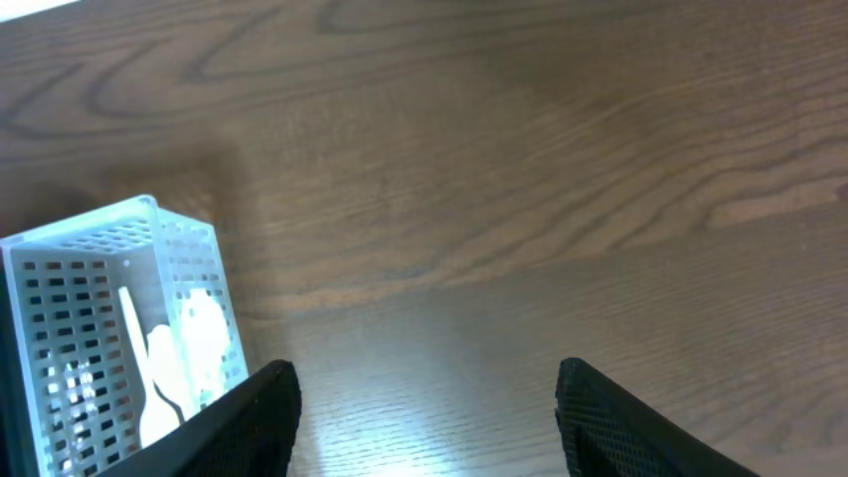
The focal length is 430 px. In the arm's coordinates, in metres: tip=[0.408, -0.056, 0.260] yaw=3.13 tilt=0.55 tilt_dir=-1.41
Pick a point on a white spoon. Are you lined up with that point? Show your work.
White spoon: at (160, 422)
Going straight down, the gripper lands at: (453, 313)
Offset right in the picture: about -0.253 m
Offset up in the picture: about -0.098 m
Picture right, in the arm's axes = (cos(yaw), sin(yaw)) = (cos(3.13), sin(3.13)) = (-1.000, 0.012)
Picture up, in the arm's axes = (-sin(yaw), cos(yaw)) = (-0.012, -1.000)
Move = offset right * picture right + offset up * picture up = -0.253 * (-1.000, 0.012) + (-0.098) * (-0.012, -1.000) = (0.254, 0.095) m
Target = tip + move = (0.408, -0.056) + (0.254, 0.095) = (0.662, 0.039) m
Distance to move = sqrt(0.254^2 + 0.095^2) = 0.271 m
Lined up (within 0.02 m)? 0.271 >= 0.02, so no
